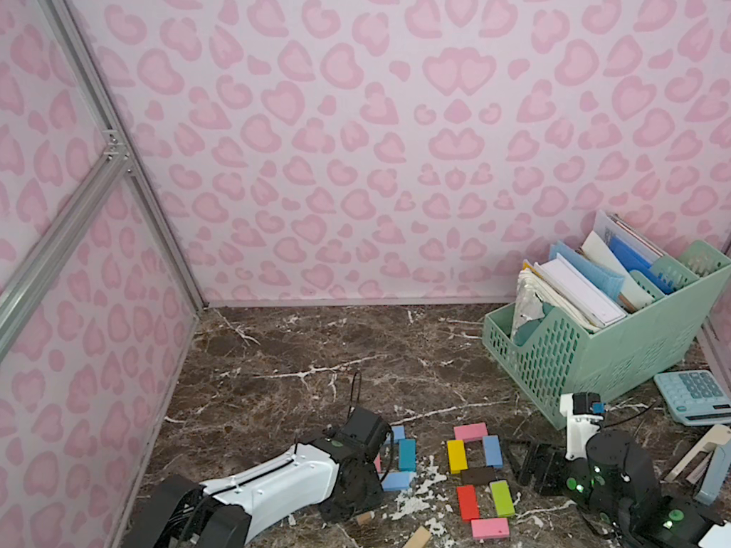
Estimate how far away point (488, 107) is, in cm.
94.3
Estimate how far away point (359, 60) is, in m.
0.884
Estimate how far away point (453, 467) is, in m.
0.965
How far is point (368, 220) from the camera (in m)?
1.115
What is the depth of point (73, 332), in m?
0.869
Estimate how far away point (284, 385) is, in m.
1.089
